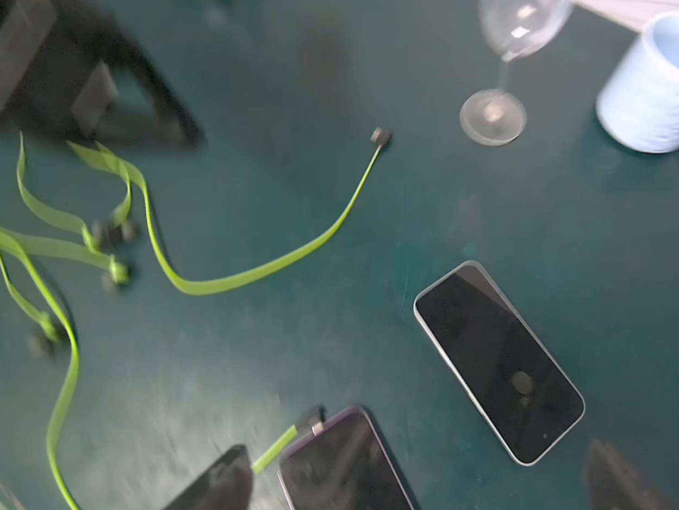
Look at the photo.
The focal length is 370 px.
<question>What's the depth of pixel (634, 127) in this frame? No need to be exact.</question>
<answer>Approximately 13 inches.</answer>
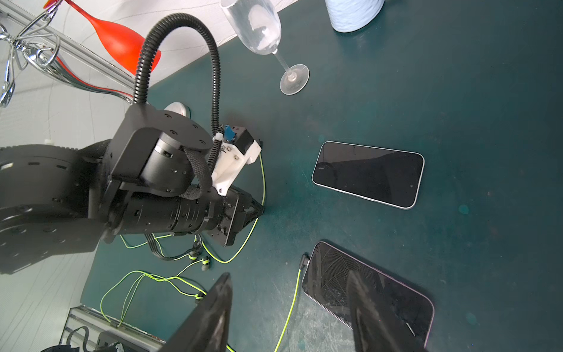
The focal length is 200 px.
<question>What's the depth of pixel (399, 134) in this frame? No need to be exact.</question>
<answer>Approximately 11 inches.</answer>
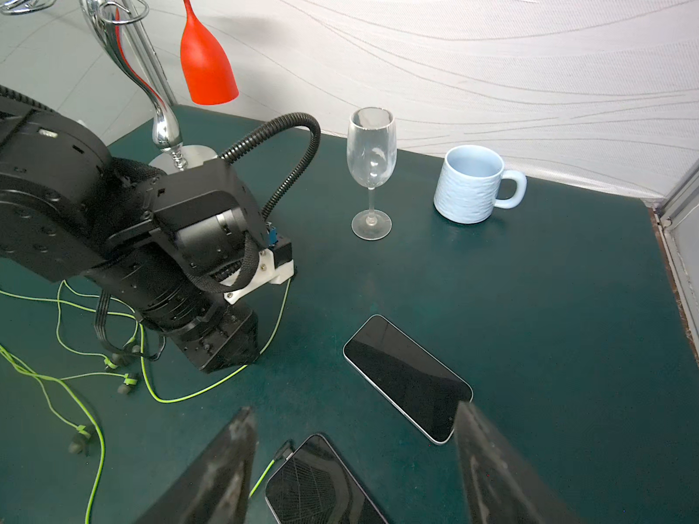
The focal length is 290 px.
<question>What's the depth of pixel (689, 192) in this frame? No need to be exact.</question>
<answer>Approximately 20 inches.</answer>
